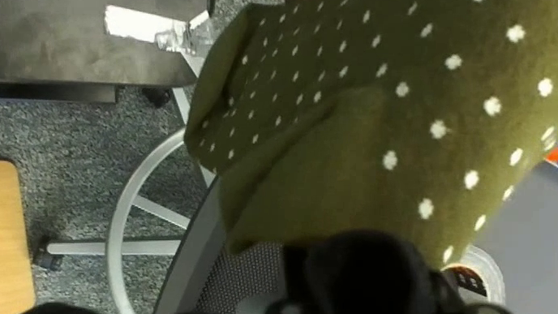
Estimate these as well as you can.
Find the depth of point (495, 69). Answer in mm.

158 mm

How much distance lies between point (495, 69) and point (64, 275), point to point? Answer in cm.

118.9 cm

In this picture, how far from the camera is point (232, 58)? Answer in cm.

27.6 cm

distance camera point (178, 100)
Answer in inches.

46.4 in

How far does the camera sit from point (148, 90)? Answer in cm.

122.8 cm

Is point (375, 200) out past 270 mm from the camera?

nope

